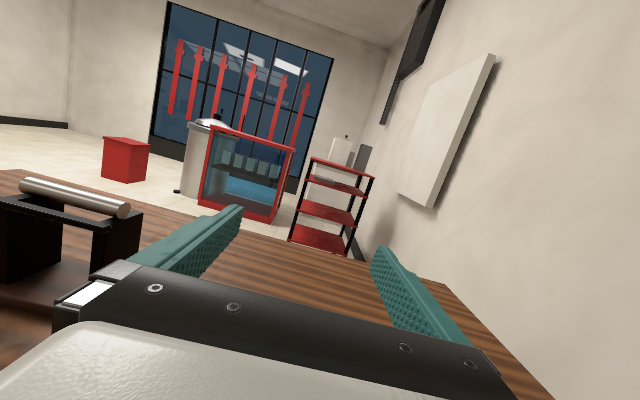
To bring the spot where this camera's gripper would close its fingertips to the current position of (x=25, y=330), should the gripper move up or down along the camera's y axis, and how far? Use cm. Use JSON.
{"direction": "down", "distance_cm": 11.1}

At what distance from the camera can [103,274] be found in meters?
0.070

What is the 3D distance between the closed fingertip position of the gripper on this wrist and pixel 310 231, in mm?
2058

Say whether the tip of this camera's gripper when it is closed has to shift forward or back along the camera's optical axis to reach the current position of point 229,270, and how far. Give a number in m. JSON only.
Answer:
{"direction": "forward", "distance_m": 0.272}

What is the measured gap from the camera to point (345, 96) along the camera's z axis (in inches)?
172.46

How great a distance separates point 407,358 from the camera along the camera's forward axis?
0.205 ft

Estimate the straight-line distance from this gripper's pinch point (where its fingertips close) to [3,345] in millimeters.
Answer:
337

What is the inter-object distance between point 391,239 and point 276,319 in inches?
78.02

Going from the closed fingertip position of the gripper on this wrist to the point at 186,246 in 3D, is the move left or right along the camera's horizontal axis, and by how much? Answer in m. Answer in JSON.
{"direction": "left", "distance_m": 0.051}

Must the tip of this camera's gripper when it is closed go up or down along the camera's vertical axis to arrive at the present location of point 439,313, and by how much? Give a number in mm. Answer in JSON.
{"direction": "down", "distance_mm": 23}

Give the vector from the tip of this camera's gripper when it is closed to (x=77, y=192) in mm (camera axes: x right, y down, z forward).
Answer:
(-285, -41, 92)

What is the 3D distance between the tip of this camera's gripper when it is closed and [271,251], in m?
0.426

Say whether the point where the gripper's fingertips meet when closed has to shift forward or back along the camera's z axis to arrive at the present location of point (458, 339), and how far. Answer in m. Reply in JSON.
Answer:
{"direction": "back", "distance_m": 0.088}

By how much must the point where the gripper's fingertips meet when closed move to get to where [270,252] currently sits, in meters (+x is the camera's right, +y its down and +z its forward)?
(-0.117, 0.101, 0.391)

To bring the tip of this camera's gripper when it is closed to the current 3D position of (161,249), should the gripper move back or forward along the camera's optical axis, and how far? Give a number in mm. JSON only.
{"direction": "back", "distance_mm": 90}

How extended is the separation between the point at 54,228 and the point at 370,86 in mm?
4800

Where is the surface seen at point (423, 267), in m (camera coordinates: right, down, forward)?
(0.631, 0.412, 1.381)

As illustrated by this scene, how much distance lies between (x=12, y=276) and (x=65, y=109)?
630.4 cm

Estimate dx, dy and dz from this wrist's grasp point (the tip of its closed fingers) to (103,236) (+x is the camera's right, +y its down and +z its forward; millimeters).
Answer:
(-243, 10, 80)

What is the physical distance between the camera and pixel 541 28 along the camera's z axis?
103.2 centimetres
